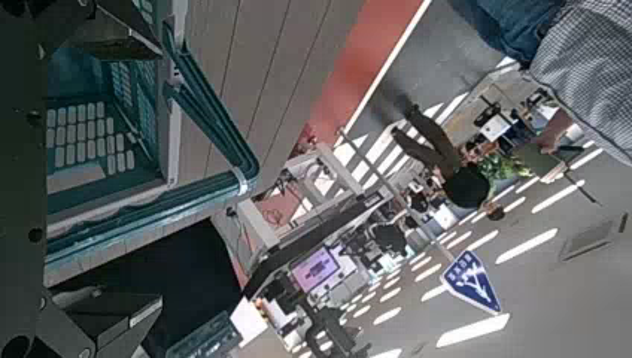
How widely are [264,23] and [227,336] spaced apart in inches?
91.13

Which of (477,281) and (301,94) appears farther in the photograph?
(477,281)

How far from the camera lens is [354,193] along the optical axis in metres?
2.60

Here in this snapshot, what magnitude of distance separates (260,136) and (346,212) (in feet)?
5.74

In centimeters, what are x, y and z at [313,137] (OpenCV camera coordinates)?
(-3.8, -38.6, 277.9)

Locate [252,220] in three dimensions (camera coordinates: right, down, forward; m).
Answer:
(-0.416, 0.236, 2.055)

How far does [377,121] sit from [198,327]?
8.951 feet

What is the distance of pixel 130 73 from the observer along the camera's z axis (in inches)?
12.48

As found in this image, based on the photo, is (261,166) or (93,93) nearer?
(93,93)

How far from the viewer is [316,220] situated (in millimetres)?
2358

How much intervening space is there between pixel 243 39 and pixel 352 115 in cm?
274.3

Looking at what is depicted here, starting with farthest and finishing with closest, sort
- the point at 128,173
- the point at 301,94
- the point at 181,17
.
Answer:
1. the point at 301,94
2. the point at 128,173
3. the point at 181,17

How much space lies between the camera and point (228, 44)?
44.8 centimetres

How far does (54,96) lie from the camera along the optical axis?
36.5cm

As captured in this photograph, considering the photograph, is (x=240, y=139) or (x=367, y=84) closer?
(x=240, y=139)

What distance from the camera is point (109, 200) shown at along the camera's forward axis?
0.32 m

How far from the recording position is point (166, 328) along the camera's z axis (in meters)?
2.15

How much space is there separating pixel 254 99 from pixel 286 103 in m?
0.09

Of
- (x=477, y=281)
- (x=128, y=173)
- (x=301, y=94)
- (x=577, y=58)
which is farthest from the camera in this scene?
(x=477, y=281)

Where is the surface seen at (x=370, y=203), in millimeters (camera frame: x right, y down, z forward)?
(408, 162, 2538)

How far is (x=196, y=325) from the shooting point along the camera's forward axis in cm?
224.1

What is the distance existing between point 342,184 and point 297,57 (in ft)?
6.91

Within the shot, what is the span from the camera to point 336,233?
233.6cm
